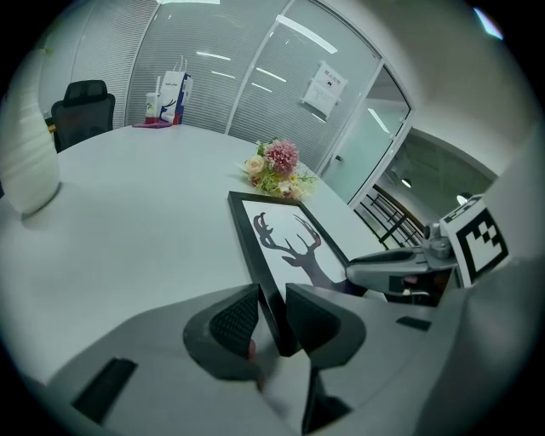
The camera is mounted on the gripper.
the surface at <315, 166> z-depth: 142.1 centimeters
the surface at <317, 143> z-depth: 123.1 centimeters
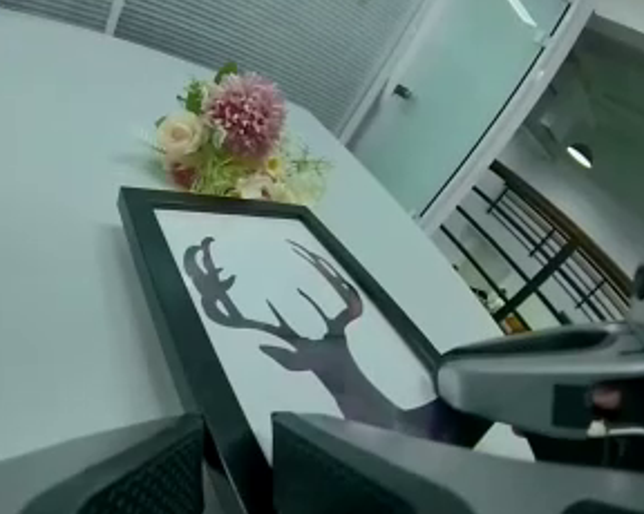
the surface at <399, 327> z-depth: 19.4 centimeters
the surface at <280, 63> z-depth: 123.1 centimeters
